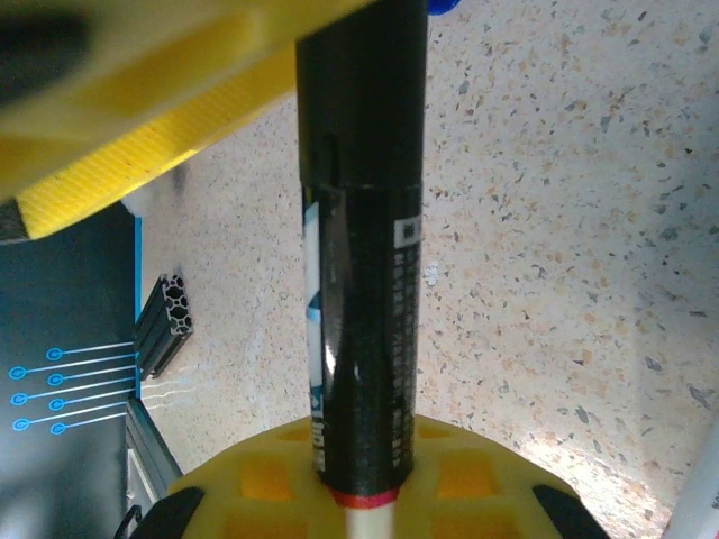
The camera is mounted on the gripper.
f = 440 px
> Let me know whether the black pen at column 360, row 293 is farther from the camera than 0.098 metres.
no
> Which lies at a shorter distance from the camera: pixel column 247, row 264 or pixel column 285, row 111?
pixel column 285, row 111
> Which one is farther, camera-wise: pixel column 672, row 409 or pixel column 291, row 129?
pixel column 291, row 129
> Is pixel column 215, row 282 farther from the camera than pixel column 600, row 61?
yes
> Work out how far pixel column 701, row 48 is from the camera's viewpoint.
roughly 0.106 metres
